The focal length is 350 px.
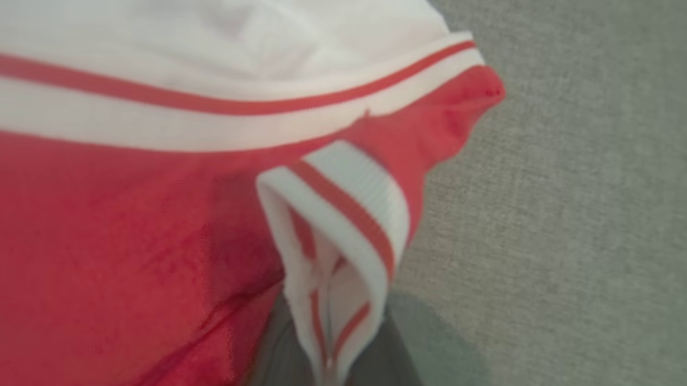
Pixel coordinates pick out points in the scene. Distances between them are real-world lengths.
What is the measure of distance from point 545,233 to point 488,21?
7.8 centimetres

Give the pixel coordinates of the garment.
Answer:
[59,247]

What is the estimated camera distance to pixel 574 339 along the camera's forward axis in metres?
0.111

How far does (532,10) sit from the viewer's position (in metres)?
0.133

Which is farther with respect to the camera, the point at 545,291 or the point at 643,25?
the point at 643,25

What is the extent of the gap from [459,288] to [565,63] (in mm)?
91

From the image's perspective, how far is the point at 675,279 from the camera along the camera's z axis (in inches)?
4.63

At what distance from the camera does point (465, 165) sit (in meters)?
0.117

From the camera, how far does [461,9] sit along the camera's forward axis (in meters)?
0.129

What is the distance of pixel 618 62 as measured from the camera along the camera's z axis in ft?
0.434

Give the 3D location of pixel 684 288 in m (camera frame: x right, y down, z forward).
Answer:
(0.115, 0.032, 0.117)

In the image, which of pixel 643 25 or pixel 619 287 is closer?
pixel 619 287

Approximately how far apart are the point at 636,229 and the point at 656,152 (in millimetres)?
31

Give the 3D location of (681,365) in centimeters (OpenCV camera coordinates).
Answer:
(11.1, 5.7, 11.3)

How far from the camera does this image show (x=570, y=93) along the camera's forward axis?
127 mm

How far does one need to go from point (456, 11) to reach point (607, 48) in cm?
6.0

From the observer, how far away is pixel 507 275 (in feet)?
0.369
